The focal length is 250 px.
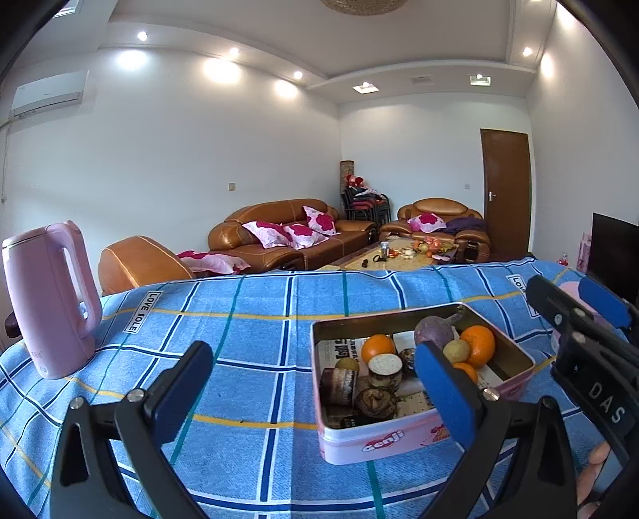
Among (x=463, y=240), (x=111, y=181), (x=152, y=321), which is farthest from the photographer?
(x=463, y=240)

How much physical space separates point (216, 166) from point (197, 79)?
3.660ft

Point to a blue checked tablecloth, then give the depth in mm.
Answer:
(248, 319), 318 mm

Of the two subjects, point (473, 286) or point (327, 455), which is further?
point (473, 286)

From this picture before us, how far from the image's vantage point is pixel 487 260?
245.6 cm

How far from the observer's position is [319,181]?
3.78 m

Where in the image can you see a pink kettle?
(48,300)

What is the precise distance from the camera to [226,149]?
237.5cm

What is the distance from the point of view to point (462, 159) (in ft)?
10.12

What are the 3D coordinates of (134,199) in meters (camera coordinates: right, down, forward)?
(-1.583, -0.658, 1.683)

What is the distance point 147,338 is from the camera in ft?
0.92

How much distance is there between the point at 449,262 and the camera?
1.59 metres

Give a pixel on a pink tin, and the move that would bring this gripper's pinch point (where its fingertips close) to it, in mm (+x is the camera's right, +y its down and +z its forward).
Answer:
[360,439], offset (31, 72, -2)

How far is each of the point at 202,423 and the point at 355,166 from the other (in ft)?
15.05

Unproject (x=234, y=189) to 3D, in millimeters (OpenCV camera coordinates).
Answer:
(-883, -951, 2576)

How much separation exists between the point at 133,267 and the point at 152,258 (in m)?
0.11

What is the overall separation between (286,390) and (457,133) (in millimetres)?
4368

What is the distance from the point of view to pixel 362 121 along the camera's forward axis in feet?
12.52

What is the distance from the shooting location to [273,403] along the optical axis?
0.676 ft
